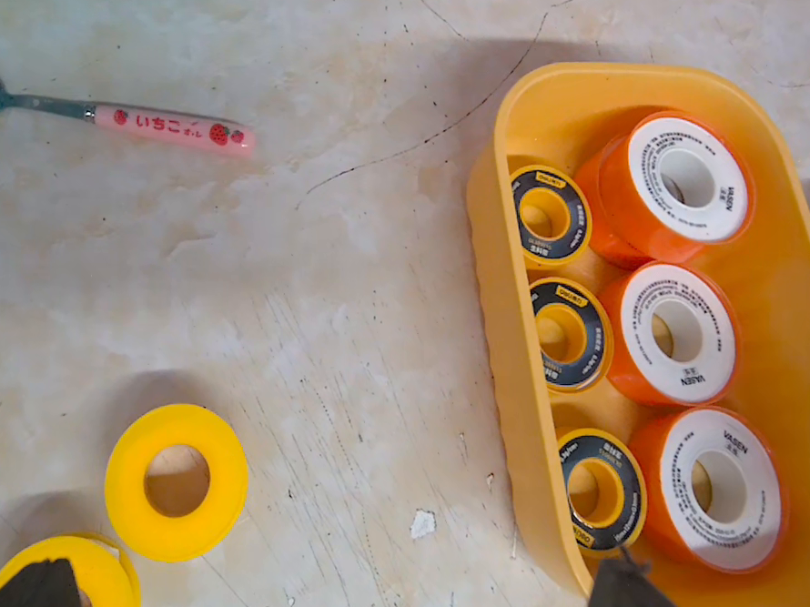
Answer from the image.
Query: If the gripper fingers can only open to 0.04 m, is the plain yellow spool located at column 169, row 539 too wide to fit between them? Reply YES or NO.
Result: YES
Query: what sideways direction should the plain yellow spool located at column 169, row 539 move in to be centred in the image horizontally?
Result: right
